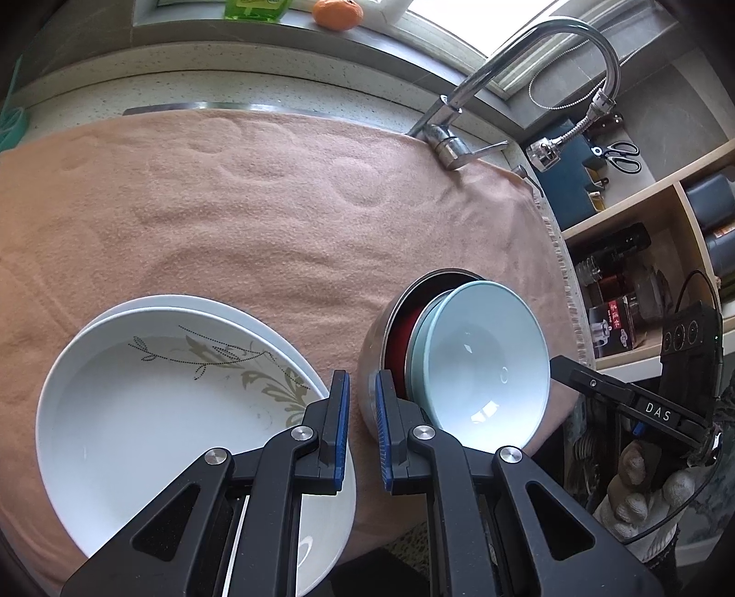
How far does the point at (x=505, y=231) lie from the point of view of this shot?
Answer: 35.2cm
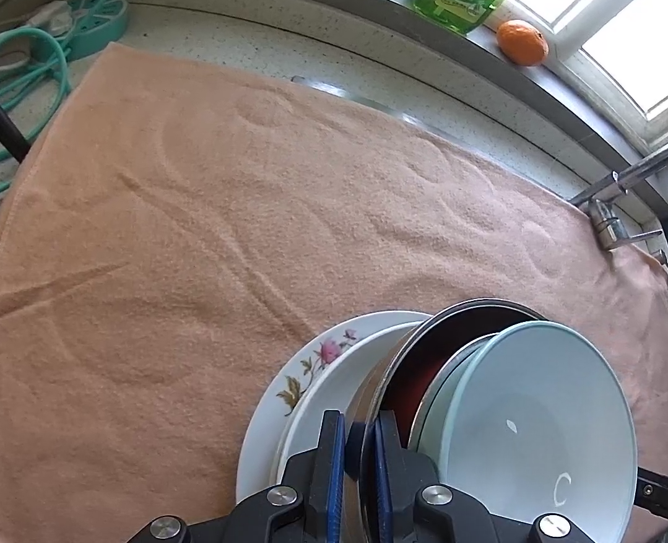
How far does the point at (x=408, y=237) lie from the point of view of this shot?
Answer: 27.5cm
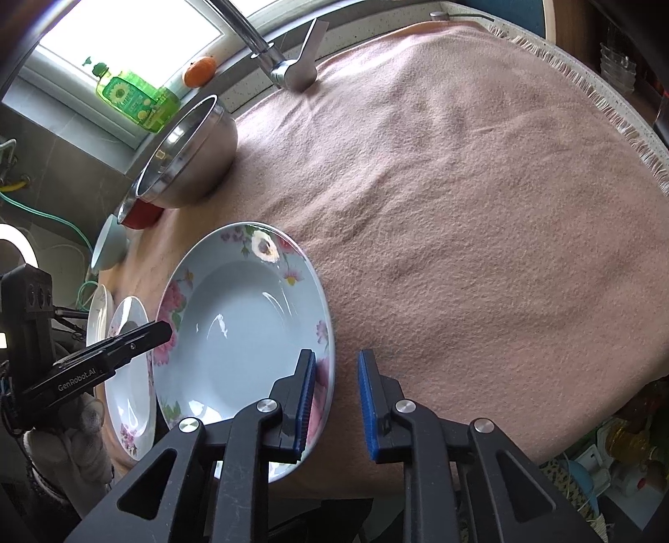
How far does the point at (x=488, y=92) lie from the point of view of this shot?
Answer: 14.2cm
